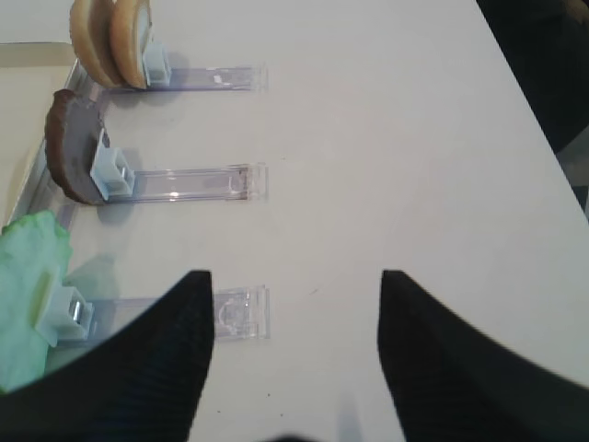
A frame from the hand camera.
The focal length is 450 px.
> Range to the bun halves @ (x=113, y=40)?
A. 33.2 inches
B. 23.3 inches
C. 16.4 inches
C
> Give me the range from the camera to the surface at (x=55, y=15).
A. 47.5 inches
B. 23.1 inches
B
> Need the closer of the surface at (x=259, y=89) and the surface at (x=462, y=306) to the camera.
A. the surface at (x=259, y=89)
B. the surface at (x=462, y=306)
B
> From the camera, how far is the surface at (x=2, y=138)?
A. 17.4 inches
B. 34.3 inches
A
